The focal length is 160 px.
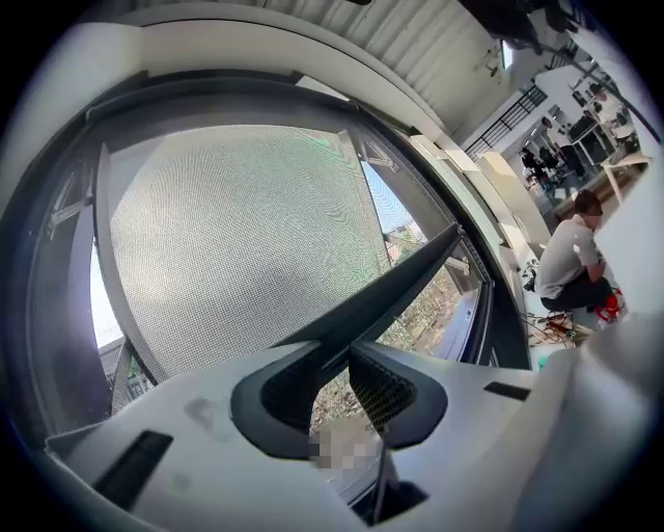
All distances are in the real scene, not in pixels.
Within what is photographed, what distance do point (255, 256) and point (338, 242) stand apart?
0.262 m

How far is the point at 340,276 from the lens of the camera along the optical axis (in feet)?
1.669

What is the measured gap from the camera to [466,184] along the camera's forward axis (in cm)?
144.4

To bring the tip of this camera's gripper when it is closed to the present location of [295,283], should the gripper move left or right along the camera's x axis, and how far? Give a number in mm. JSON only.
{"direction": "left", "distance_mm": 117}

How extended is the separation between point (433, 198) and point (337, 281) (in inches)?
15.26

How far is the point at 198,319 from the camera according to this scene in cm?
27.2

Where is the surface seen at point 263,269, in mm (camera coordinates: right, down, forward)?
(-180, 13, 371)

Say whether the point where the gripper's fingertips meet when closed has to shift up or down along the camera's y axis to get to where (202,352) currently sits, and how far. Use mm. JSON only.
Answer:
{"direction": "down", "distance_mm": 149}

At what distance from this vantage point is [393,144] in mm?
423

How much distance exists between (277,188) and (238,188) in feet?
0.351

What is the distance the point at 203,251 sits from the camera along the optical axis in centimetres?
29.1

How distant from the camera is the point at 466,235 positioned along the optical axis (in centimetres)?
36.9

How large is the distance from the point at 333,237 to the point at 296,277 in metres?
0.180

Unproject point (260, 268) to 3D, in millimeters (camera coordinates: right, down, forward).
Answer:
(-184, 10, 368)

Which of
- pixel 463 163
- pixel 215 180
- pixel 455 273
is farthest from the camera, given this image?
pixel 463 163

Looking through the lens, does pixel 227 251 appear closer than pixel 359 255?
Yes

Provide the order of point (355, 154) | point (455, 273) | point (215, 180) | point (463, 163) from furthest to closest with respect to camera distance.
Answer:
point (463, 163), point (355, 154), point (455, 273), point (215, 180)

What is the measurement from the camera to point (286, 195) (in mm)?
416

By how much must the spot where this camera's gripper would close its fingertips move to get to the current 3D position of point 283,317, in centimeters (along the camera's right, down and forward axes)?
(-14.3, 8.7, 28.1)

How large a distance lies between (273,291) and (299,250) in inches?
5.17

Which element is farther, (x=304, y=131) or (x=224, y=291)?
(x=304, y=131)

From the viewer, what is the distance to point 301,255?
43.4 cm

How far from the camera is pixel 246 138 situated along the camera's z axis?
1.122ft

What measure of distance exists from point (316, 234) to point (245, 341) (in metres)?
0.352

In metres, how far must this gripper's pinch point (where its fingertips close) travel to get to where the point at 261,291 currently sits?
0.318

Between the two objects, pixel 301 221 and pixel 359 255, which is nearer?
pixel 301 221

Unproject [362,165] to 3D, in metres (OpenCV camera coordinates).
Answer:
(0.105, -0.374, 0.532)
